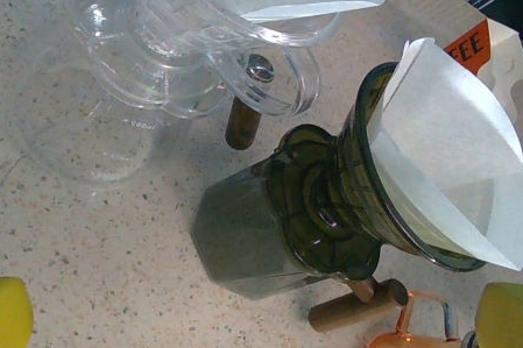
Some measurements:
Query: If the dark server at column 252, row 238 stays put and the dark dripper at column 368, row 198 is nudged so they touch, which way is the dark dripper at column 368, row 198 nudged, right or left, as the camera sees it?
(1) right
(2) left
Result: 2
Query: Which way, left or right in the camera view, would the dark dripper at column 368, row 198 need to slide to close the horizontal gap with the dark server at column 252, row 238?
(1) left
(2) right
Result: 1
